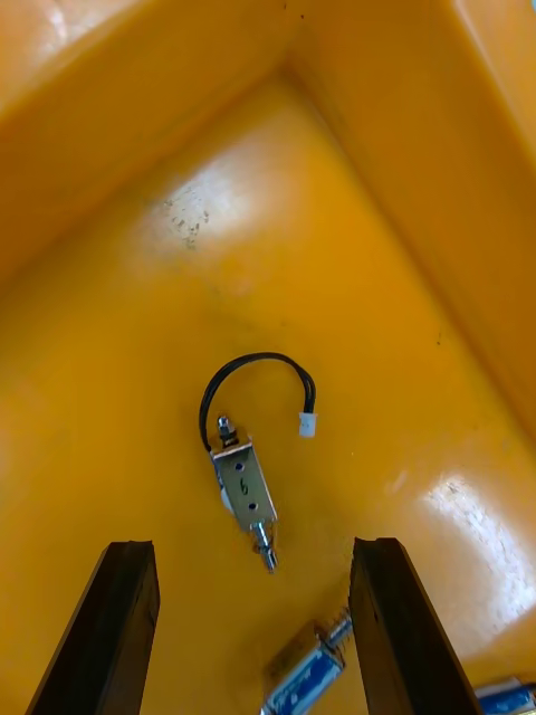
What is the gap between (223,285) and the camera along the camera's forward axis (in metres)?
0.15

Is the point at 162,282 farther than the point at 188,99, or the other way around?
the point at 162,282

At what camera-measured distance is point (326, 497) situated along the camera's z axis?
0.17 meters

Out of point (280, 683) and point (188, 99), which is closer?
point (188, 99)

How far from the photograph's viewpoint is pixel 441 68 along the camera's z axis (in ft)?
0.33

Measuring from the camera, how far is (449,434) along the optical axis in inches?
6.69

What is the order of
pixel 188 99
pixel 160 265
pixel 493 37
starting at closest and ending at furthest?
pixel 493 37
pixel 188 99
pixel 160 265

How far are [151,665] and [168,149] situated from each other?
7.39 inches

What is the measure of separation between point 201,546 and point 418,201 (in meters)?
0.14

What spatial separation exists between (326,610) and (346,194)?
0.16m

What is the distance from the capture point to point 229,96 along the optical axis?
0.14m

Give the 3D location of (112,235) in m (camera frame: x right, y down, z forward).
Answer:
(-0.048, -0.037, 0.144)

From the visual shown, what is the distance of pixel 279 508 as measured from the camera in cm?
16.5

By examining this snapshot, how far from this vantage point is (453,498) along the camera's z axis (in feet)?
0.57

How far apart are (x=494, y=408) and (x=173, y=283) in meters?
0.13

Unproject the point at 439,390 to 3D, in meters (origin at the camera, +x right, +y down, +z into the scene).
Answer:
(0.069, 0.017, 0.167)

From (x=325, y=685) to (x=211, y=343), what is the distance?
13.5 cm

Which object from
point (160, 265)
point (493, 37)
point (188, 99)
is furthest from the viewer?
point (160, 265)

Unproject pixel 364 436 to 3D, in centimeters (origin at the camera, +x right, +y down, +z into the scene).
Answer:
(4.0, 3.4, 16.5)

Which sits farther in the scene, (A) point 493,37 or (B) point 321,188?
(B) point 321,188

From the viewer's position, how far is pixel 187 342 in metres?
0.15

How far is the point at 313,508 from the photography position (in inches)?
6.55

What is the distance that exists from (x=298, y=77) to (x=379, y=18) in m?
0.04
